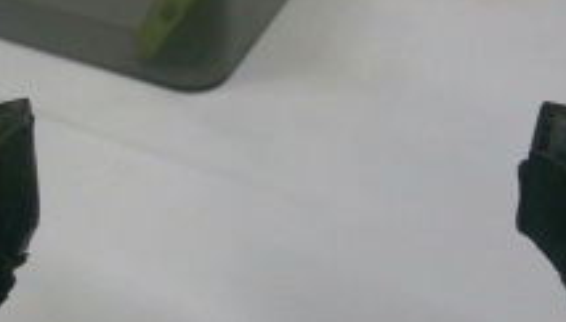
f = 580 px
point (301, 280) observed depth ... 20.0 centimeters
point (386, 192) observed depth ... 23.4 centimeters
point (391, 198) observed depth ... 23.2 centimeters
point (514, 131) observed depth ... 26.9 centimeters
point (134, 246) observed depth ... 20.3 centimeters
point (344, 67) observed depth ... 29.2 centimeters
